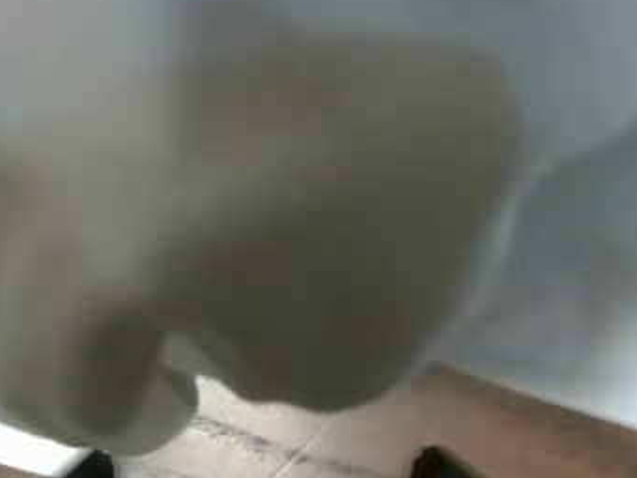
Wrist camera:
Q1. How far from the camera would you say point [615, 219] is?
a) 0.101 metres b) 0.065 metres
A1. a)

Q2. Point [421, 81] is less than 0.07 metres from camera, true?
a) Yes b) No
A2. b)

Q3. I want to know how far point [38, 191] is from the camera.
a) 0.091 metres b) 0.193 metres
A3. a)

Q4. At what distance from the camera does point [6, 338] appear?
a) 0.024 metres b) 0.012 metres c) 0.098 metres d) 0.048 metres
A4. c)

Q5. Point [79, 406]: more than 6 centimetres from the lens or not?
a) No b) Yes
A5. b)

